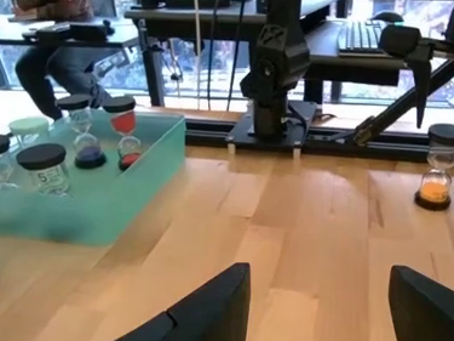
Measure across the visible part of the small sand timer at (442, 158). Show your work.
True span ≈ 10.6 cm
Edges: (432, 209), (450, 124)
Span in the image = √((450 − 432)² + (209 − 124)²) = 87 px
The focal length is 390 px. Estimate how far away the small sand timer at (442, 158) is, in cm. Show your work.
Distance = focal length × true span ÷ span in the image = 390 × 10.6 ÷ 87 = 47.5 cm
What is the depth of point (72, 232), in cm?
43.3
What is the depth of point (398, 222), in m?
0.477
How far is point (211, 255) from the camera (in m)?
0.425
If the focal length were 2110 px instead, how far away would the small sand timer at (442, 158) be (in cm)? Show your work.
Distance = focal length × true span ÷ span in the image = 2110 × 10.6 ÷ 87 = 257.1 cm
